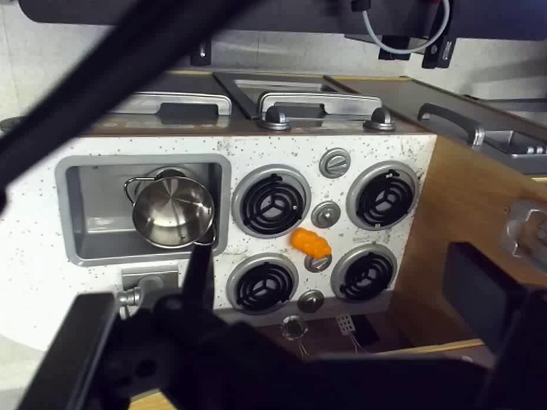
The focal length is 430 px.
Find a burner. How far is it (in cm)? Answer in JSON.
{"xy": [272, 192], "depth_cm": 68.2}
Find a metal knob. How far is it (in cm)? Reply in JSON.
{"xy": [335, 159], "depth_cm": 68.7}
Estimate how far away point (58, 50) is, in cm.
102.7
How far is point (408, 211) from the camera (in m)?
0.764
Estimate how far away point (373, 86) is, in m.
1.115
